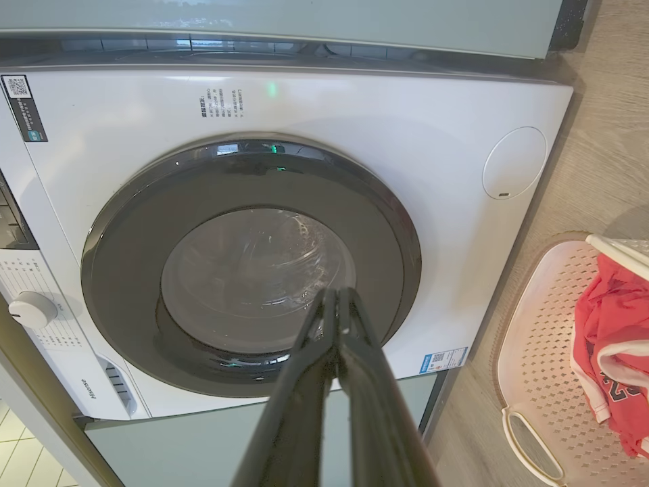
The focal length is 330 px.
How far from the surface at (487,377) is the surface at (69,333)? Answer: About 81.1 centimeters
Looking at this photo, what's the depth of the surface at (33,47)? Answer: About 36.9 centimeters
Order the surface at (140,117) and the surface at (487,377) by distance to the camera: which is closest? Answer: The surface at (140,117)
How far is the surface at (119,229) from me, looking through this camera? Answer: About 41.1 centimeters
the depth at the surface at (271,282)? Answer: About 57.1 centimeters
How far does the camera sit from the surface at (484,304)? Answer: About 66.4 centimeters
